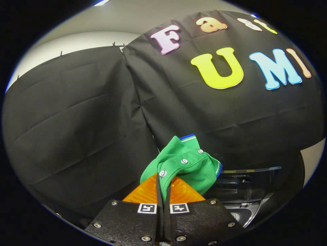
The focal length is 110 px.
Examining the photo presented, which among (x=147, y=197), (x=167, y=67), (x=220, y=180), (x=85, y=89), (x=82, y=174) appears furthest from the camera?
(x=167, y=67)

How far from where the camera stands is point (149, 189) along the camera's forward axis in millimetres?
96

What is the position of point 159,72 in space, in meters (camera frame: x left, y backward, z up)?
(0.029, -0.764, 0.435)

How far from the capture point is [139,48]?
0.777 meters

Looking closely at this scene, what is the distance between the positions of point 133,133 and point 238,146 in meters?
0.737

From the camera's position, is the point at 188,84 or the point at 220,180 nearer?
the point at 220,180

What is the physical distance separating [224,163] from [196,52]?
0.947 metres

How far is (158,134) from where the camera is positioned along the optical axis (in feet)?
2.662

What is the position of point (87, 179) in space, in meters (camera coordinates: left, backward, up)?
(0.476, -0.485, -0.392)

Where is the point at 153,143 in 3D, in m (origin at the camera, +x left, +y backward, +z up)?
(0.078, -0.811, -0.177)

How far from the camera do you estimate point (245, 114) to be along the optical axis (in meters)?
0.572

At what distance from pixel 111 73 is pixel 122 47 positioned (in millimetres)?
476

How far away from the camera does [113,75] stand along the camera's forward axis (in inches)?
29.41

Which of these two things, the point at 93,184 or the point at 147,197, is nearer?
the point at 147,197

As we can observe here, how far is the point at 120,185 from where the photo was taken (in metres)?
0.596

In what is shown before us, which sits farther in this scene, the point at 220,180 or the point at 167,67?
the point at 167,67

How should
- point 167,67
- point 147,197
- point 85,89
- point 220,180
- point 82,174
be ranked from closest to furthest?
point 147,197 → point 220,180 → point 82,174 → point 85,89 → point 167,67

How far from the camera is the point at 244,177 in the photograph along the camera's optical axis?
20.9cm

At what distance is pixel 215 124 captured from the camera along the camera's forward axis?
2.234ft

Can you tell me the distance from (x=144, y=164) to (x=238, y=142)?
0.682 metres

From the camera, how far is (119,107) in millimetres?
731

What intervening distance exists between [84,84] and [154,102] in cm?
54.9

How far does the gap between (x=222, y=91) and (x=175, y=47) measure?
0.512m
